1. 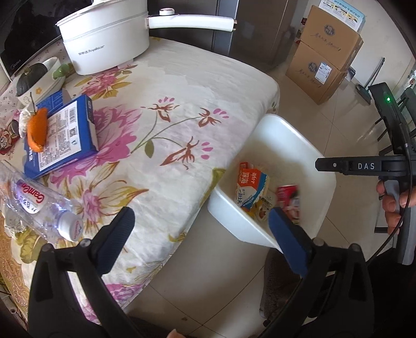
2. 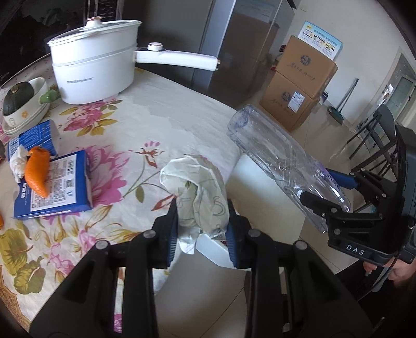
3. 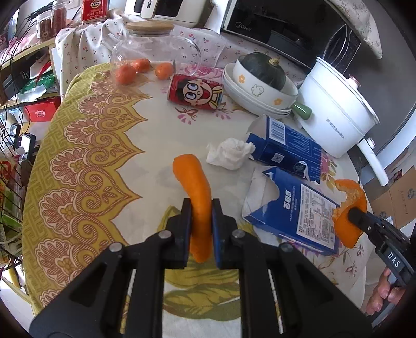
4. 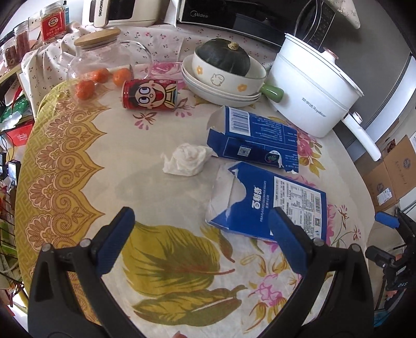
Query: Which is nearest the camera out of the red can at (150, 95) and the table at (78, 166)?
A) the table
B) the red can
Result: A
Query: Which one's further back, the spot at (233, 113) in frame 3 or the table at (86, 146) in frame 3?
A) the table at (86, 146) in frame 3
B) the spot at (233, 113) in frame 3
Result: B
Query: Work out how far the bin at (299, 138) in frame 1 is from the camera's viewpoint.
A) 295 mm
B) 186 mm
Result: A
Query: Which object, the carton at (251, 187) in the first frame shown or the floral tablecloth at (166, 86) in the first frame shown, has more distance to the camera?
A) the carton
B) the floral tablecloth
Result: A
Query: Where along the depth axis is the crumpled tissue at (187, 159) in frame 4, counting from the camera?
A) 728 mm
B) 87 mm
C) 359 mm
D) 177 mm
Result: D
